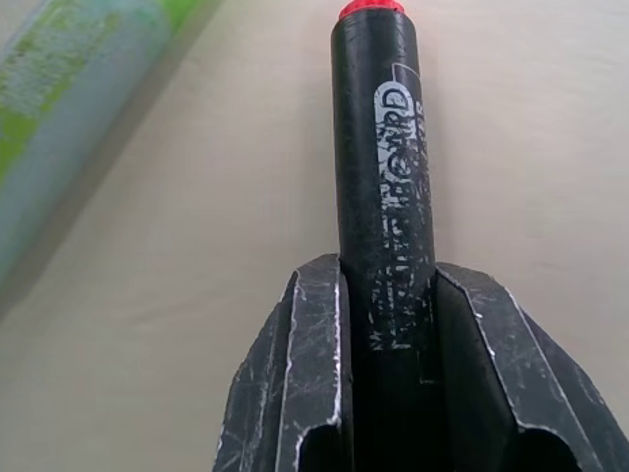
<question>Give the depth of the red marker located at (x=385, y=205) relative to the camera. Use mm.</question>
<answer>Around 91 millimetres</answer>
<question>How far from the red marker located at (x=385, y=205) is the point at (x=457, y=227), in mm?</question>
<answer>Around 27 millimetres</answer>
<question>Find the real distance, not the image one, between the point at (x=278, y=129) and the point at (x=308, y=101). Use mm.</question>
<answer>Around 10 millimetres</answer>
<question>The point at (x=457, y=227) is how far from the camera, in mm?</question>
<answer>Around 111 millimetres</answer>
<question>which one is more distant the point at (x=278, y=129) or the point at (x=452, y=413)</question>
<answer>The point at (x=278, y=129)</answer>
<question>I'd like to know which is nearer the camera: the point at (x=308, y=101) or the point at (x=446, y=392).</question>
<answer>The point at (x=446, y=392)</answer>
<question>Work out how far the point at (x=458, y=243) is from the camera's viewpoint. Use mm.</question>
<answer>Around 110 millimetres</answer>
